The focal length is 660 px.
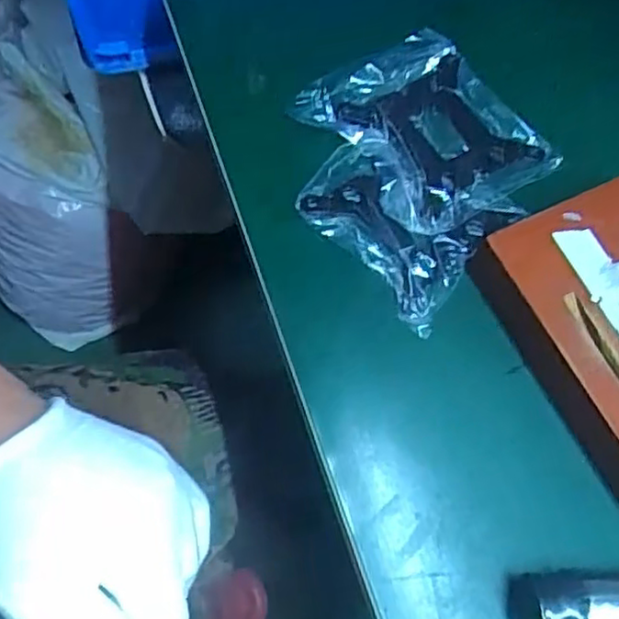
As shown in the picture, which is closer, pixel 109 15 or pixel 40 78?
pixel 109 15

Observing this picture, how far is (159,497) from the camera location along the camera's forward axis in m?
0.278

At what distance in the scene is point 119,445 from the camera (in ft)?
0.925

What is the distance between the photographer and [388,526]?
0.299 m

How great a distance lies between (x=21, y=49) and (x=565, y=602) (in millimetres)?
786

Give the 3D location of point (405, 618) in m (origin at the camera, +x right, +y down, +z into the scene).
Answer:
(0.041, 0.132, 0.282)

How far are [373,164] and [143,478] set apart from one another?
20.2 cm

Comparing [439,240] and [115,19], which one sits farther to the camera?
[115,19]

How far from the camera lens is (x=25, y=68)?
78.8 centimetres

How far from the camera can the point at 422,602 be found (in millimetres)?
285

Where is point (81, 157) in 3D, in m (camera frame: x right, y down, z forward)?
(-0.283, -0.188, 0.820)

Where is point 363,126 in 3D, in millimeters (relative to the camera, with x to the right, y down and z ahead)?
(30, -102, 368)

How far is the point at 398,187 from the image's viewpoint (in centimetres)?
35.8

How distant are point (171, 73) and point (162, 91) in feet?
0.082

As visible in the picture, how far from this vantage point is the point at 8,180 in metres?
0.855

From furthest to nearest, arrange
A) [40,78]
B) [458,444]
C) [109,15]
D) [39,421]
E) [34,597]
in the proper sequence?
[40,78]
[109,15]
[458,444]
[39,421]
[34,597]

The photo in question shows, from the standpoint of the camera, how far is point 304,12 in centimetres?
46.2

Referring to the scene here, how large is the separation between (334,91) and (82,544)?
10.60 inches

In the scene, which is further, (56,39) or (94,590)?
(56,39)

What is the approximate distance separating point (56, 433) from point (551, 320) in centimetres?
22.3

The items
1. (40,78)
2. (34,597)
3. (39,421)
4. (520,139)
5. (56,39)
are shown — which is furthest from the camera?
(40,78)

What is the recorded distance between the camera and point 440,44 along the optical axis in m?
0.400

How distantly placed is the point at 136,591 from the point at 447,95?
0.310 meters
